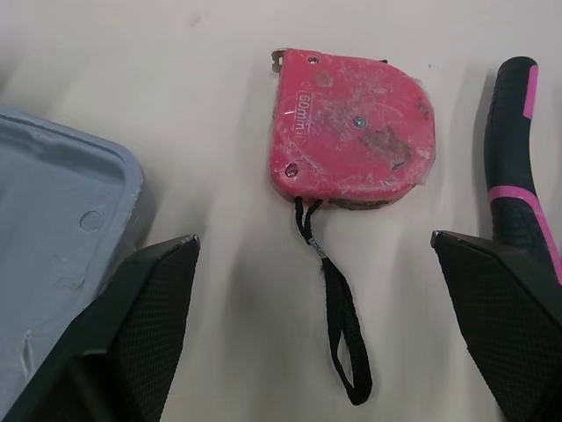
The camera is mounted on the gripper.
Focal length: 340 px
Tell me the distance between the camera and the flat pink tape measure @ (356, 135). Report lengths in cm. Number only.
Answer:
12.1
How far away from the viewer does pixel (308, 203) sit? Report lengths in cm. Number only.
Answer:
12.3
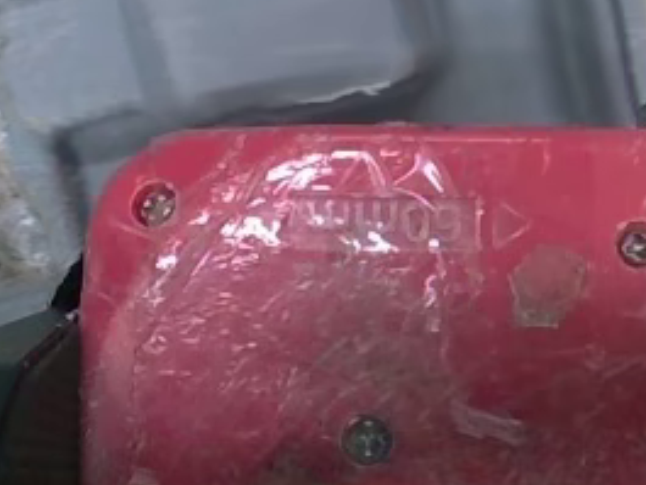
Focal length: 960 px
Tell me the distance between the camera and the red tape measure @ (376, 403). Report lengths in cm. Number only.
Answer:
8.8
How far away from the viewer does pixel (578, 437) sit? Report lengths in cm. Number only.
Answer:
8.8
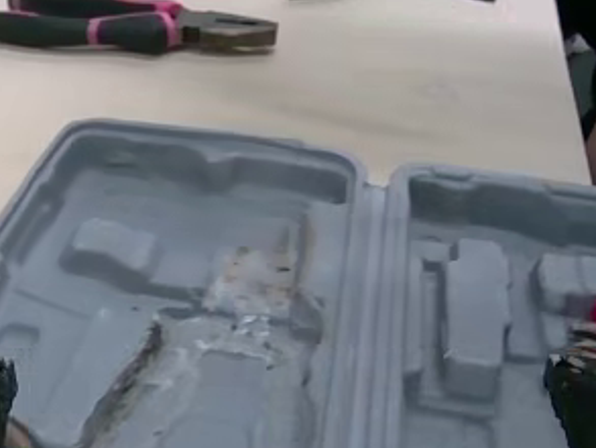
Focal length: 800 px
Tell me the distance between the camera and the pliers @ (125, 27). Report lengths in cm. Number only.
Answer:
41.7
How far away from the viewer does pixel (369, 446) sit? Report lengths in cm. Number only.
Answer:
19.9
